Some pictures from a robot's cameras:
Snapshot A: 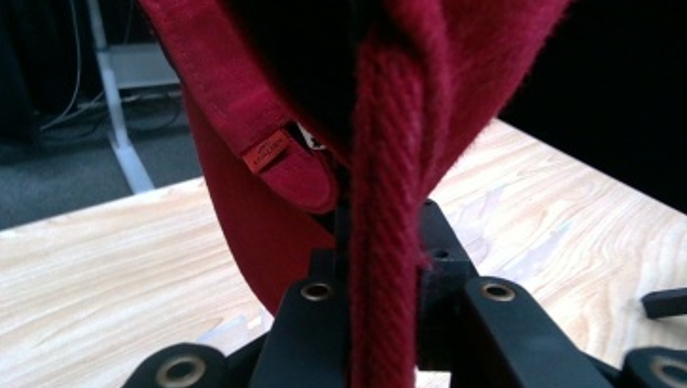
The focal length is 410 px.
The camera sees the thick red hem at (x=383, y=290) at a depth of 2.3 inches.
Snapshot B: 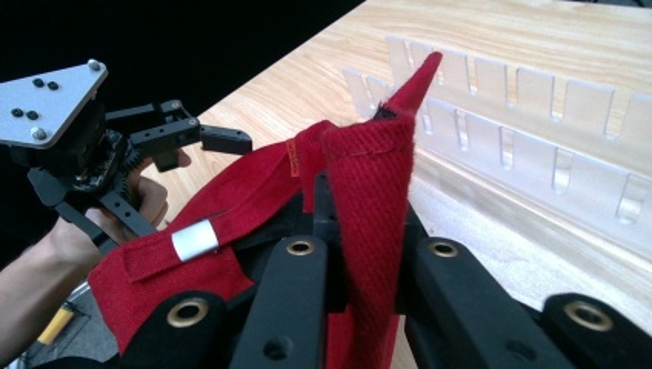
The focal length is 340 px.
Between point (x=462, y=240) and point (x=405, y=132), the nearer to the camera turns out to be point (x=405, y=132).
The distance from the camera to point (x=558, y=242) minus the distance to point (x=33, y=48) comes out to -23.0 inches.
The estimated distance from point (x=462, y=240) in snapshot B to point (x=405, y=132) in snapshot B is 8.8 inches.
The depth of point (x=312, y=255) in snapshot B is 2.8 inches.
